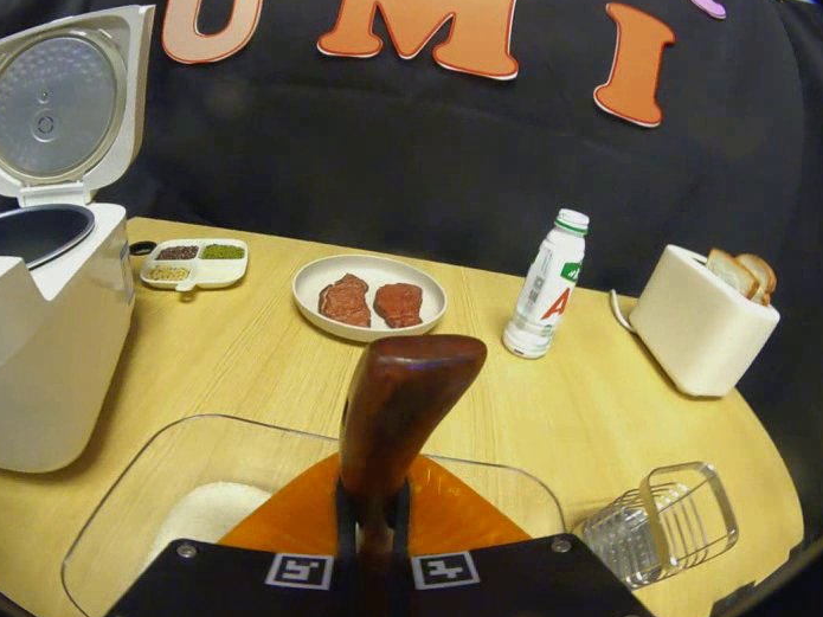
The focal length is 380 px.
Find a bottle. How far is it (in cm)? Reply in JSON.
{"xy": [558, 262], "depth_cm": 38.4}
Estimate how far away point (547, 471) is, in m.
0.274
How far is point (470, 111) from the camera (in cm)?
60.5
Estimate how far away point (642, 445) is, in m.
0.293
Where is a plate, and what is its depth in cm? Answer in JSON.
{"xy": [379, 270], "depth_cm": 58.9}
